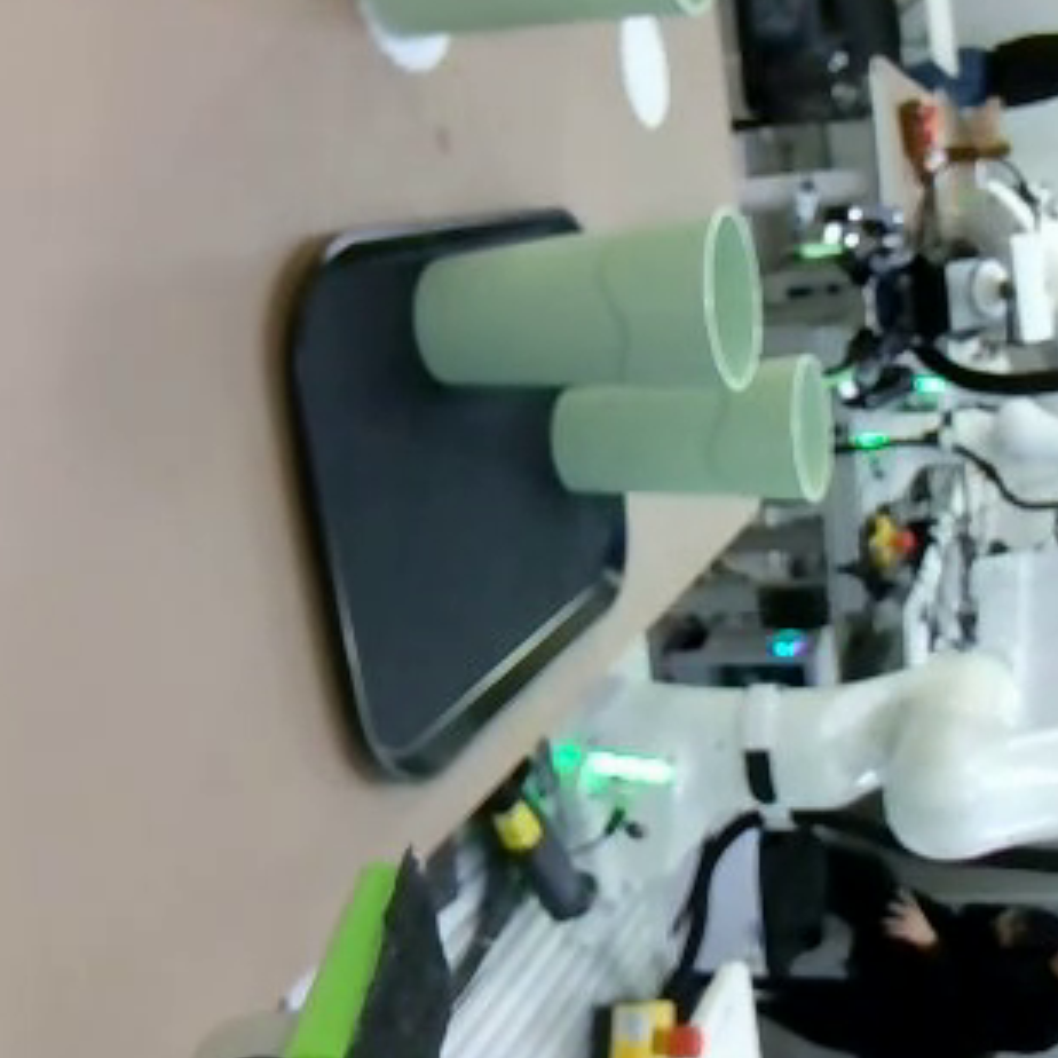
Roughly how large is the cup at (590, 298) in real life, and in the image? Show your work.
Actual size ~ 17.7 cm
Edge pixels: (413, 298), (760, 298)
Apparent size = 760 - 413 = 347 px
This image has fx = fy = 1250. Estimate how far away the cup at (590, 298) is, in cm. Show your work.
Depth = focal length * actual size / apparent size = 1250 * 17.7 / 347 = 63.8 cm
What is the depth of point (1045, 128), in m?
5.123
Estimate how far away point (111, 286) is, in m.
0.421
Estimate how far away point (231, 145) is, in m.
0.489
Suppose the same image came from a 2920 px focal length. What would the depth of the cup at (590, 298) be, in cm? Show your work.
Depth = focal length * actual size / apparent size = 2920 * 17.7 / 347 = 148.9 cm
